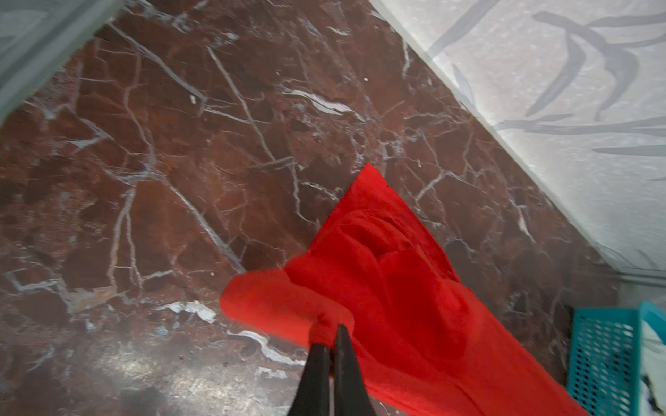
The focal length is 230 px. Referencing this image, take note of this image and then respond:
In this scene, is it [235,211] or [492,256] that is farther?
[492,256]

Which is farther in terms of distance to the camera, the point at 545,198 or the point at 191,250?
the point at 545,198

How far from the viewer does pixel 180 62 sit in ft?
0.845

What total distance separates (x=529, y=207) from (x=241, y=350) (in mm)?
583

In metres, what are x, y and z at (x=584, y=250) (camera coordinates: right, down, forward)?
(0.608, 0.098, 0.561)

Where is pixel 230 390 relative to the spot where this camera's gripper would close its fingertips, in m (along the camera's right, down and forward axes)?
(-0.108, 0.134, 0.156)

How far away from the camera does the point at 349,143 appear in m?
0.332

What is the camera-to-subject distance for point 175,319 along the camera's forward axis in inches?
9.31

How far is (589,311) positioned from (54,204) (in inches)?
34.07

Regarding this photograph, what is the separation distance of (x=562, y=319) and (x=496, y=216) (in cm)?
28.5

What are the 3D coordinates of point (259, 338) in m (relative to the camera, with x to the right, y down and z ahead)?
(-0.083, 0.140, 0.265)

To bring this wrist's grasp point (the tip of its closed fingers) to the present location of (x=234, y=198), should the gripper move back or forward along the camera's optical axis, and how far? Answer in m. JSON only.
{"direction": "forward", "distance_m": 0.173}

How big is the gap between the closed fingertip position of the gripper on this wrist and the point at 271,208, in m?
0.208

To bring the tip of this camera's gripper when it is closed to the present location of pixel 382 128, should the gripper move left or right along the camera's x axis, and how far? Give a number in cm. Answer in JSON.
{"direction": "right", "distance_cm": 7.8}

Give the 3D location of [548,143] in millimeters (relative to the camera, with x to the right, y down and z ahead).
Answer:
(434, -118, 466)

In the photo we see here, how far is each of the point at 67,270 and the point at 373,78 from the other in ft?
1.349

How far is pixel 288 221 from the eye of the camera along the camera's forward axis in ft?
0.950

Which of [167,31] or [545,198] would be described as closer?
[167,31]

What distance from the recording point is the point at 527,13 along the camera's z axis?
32.9cm

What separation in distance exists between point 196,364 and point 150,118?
0.797ft

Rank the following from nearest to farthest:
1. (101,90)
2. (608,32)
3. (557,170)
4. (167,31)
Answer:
(101,90), (167,31), (608,32), (557,170)

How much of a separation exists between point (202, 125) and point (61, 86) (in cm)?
11.7

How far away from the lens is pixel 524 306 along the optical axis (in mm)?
455

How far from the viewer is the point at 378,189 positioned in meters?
0.340

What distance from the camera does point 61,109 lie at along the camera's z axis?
0.216 metres

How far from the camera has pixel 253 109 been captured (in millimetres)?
284

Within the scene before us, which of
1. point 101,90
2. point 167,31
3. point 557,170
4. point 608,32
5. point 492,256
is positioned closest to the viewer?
point 101,90
